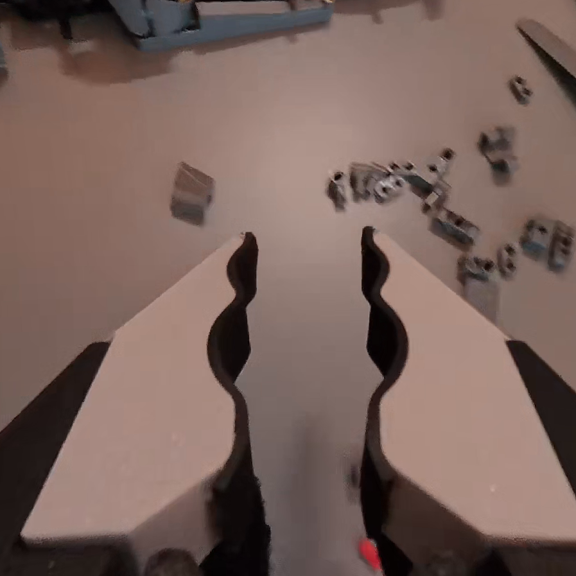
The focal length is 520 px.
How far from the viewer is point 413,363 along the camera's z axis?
0.287 feet

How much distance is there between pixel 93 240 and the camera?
22.7 cm

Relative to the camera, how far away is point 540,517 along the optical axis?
0.209ft

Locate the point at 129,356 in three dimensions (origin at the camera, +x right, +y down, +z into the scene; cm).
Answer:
(-2.7, 1.1, 9.1)

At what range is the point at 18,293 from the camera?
21.8 centimetres

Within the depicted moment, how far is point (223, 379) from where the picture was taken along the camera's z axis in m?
0.088

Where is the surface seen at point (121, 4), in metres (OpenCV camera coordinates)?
(-0.074, -0.127, 0.233)

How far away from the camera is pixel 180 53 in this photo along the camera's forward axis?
0.859 feet

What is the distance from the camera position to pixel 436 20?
0.283 meters

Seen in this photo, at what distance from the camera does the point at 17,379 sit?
0.679 ft

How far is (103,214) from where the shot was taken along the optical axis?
0.232m
